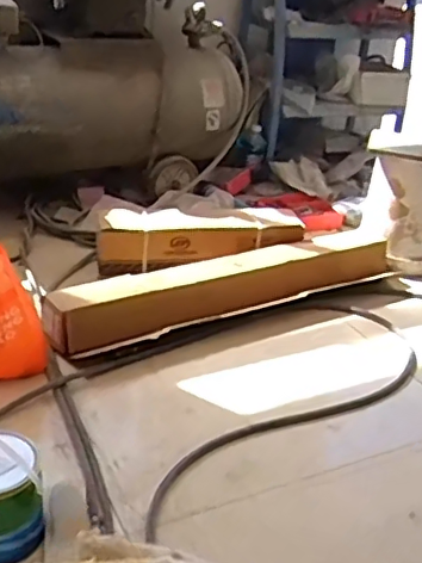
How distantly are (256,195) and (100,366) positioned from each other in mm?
1309

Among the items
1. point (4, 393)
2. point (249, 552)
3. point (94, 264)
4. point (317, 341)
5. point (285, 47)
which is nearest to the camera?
point (249, 552)

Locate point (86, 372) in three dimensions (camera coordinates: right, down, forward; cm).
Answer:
(-29.2, 21.4, 161.0)

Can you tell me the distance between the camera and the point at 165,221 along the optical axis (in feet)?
6.83

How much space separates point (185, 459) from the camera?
1273mm

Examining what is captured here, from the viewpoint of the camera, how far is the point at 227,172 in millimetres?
2708

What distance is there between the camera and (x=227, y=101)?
8.068 ft

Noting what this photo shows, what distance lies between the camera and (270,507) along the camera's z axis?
1184 mm

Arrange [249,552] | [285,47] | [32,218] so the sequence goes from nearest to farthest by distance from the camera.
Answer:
[249,552]
[32,218]
[285,47]

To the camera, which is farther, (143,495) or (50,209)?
(50,209)

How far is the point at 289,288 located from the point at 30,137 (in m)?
0.98

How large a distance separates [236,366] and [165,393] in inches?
11.36

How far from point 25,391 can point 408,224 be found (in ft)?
4.18

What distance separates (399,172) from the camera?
214.6 cm

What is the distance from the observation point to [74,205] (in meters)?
2.43

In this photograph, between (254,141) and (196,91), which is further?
(254,141)

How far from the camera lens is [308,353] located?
1.81 meters

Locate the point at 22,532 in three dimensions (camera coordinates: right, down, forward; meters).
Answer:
(-0.296, 0.393, 1.074)

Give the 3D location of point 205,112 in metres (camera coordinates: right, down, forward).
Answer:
(-0.019, -0.610, 2.498)

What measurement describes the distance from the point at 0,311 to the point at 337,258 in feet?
3.53

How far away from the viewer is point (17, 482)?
1.03 metres

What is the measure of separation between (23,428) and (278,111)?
1806 millimetres
